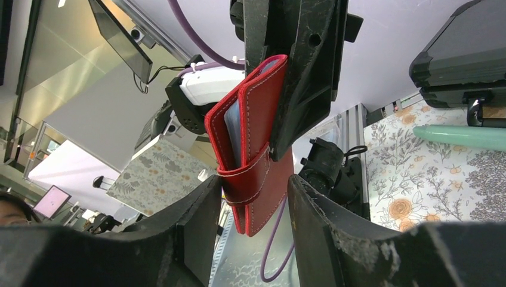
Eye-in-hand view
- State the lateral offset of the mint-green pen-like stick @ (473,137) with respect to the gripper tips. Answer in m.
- Right by 0.341 m
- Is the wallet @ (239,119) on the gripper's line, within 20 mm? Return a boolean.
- False
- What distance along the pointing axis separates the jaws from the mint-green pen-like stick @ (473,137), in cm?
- 18.5 cm
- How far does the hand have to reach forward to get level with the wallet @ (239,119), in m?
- 0.011 m
